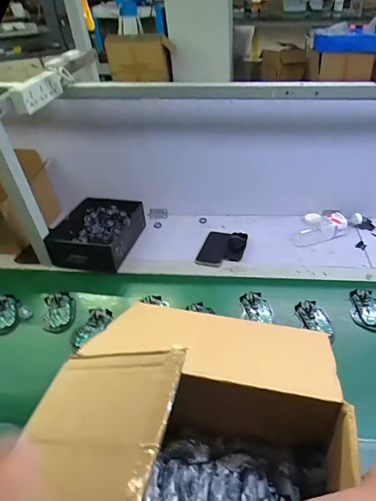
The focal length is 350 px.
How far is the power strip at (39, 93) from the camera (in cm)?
84.2
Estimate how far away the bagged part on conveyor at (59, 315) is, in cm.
84.5
